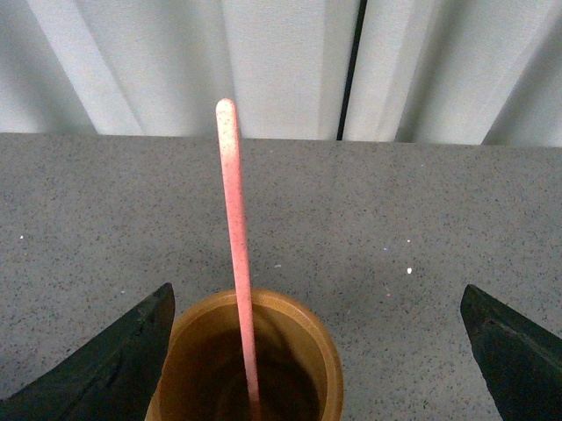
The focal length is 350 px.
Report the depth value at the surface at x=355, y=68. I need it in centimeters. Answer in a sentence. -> The camera sees the surface at x=355, y=68 at a depth of 36.4 cm.
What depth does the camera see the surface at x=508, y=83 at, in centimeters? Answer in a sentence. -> From where the picture was taken, the surface at x=508, y=83 is about 35.2 cm away.
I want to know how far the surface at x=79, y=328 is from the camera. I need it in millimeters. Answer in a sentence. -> The z-distance from the camera to the surface at x=79, y=328 is 285 mm.
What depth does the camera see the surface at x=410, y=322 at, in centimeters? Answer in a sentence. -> The surface at x=410, y=322 lies at roughly 28.6 cm from the camera.
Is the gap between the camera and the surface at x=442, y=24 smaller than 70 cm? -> Yes
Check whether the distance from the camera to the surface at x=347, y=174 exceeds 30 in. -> No
